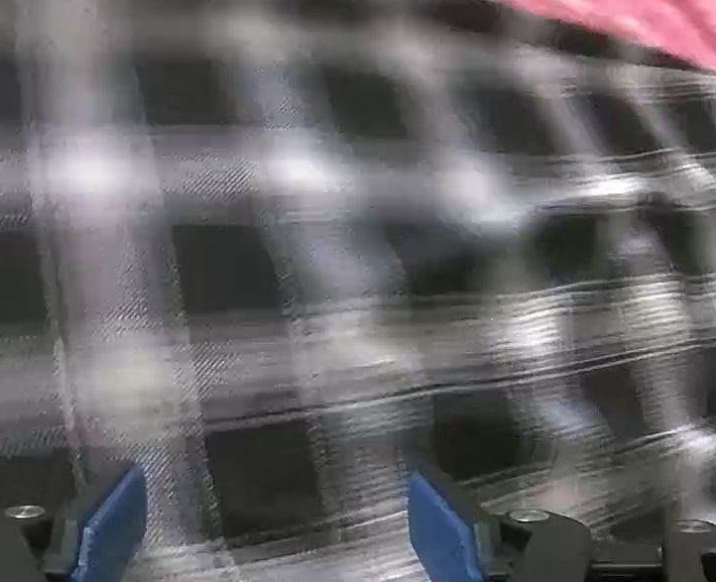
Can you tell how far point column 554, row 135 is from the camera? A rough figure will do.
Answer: That's 26 cm.
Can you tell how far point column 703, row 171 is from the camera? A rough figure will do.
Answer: That's 29 cm.
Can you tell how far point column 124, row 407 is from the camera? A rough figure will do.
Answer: That's 16 cm.
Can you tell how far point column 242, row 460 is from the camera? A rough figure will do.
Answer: That's 17 cm.
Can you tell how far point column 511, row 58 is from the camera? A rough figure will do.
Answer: That's 26 cm.
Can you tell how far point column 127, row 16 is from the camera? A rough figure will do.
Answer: That's 20 cm.
